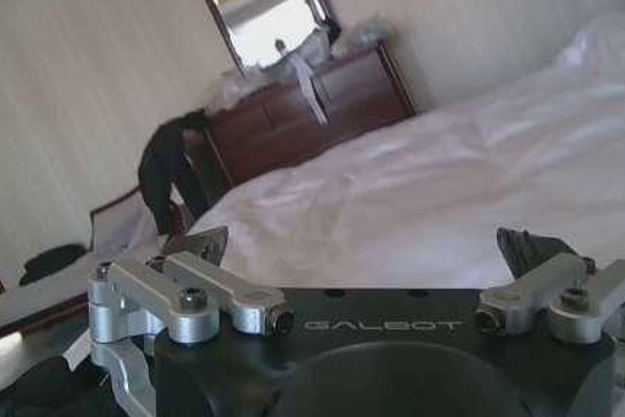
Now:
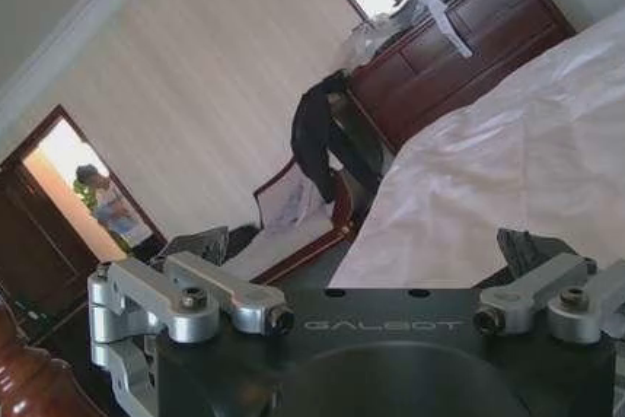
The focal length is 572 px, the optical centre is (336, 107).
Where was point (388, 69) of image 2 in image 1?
[248, 117]
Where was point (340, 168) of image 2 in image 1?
[180, 203]
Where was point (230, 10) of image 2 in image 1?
[109, 26]
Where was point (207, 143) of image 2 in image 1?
[53, 152]
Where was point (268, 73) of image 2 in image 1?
[133, 95]
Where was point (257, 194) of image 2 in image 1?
[93, 214]
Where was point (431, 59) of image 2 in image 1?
[290, 117]
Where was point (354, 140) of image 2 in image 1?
[200, 179]
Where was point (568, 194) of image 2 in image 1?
[308, 254]
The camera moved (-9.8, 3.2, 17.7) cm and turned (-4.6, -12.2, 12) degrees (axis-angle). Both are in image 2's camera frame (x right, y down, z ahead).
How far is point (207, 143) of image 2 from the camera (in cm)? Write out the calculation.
In image 1: (53, 152)
Lens distortion: small
Corrected for the turn = (53, 152) rotated by (4.6, 12.2, -12) degrees = (202, 146)
Parallax in x = 202 - 207 = -5 px, too small to triangulate
Depth ≈ 421.2 cm
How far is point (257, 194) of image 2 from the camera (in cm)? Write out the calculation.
In image 1: (93, 214)
Lens distortion: small
Corrected for the turn = (93, 214) rotated by (4.6, 12.2, -12) degrees = (249, 195)
Parallax in x = 249 - 257 = -8 px, too small to triangulate
Depth ≈ 412.9 cm
